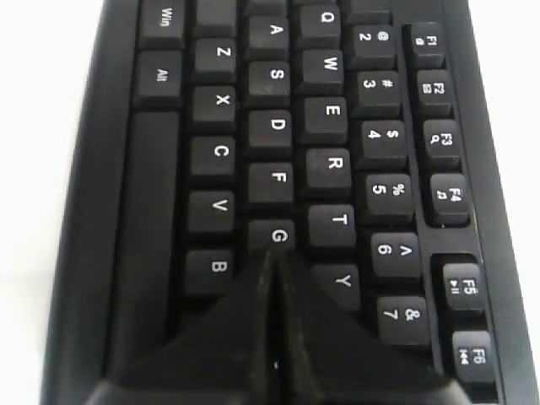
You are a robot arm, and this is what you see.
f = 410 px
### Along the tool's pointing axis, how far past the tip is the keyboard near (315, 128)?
36 millimeters

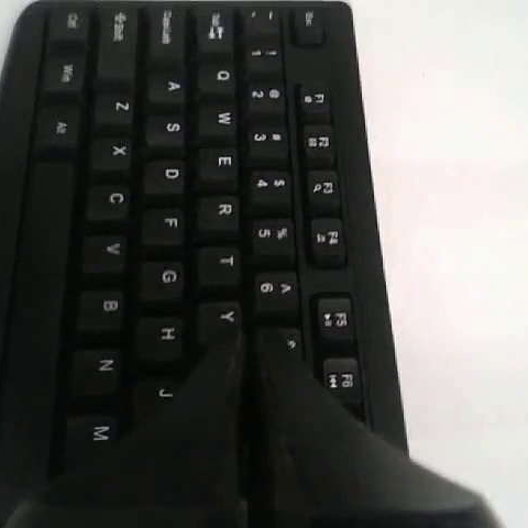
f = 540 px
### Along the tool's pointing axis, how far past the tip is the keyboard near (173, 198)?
83 millimeters

